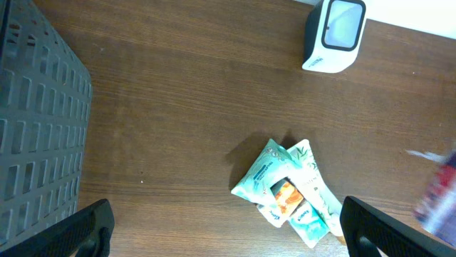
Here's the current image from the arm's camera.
Right or left: which way to slide the gripper toward the grey basket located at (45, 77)? Answer: left
Question for the scene: gripper goes 7.9 centimeters ahead in its facing direction — is the grey basket still beyond it? Answer yes or no. Answer: yes
Need the vertical delta between the gripper's pointing axis and the grey basket in tool coordinates. Answer: up 2.0 centimeters
